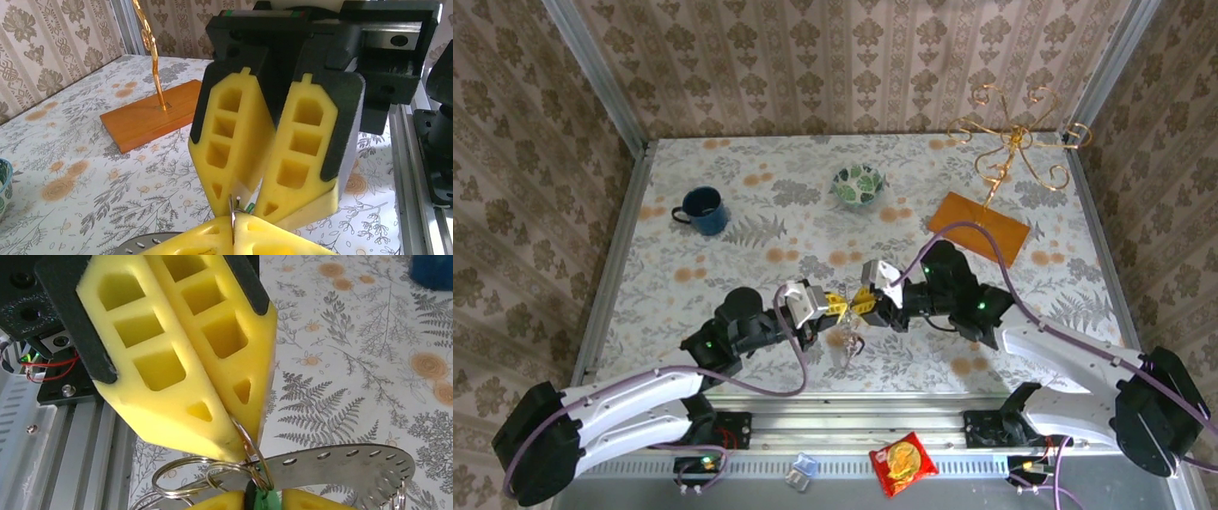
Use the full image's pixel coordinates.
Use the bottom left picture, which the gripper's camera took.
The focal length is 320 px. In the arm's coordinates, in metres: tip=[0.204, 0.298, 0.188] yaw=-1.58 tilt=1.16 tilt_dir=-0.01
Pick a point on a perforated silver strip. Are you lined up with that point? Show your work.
Perforated silver strip: at (348, 469)
Going straight down, the gripper lands at: (264, 505)
Gap right in the picture ~ 0.034 m
Gap up in the picture ~ 0.022 m
Picture right, in the arm's axes = (cos(yaw), sin(yaw)) = (cos(-1.58), sin(-1.58)) = (-0.009, -1.000)
Picture up, in the arm's axes = (-sin(yaw), cos(yaw)) = (1.000, -0.009)
Move = gap right * picture right + gap up * picture up = 0.034 * (-0.009, -1.000) + 0.022 * (1.000, -0.009) = (0.022, -0.034) m
Goal = tip + move = (0.204, 0.298) + (0.022, -0.034) = (0.226, 0.264) m
Length of the move = sqrt(0.022**2 + (-0.034)**2) = 0.040 m
Lined up (within 0.02 m)? 0.040 >= 0.02, so no
